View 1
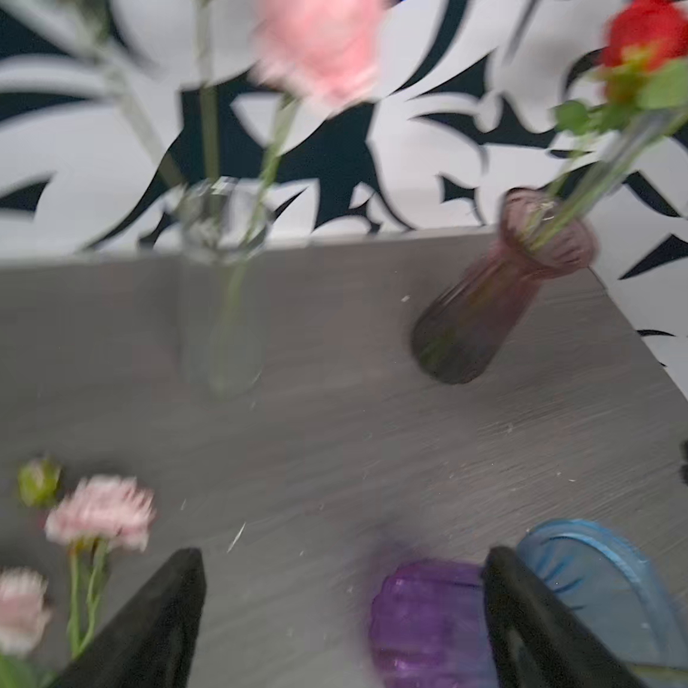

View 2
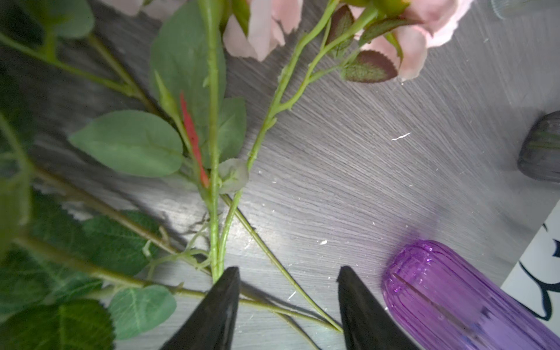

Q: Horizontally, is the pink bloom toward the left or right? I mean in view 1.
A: left
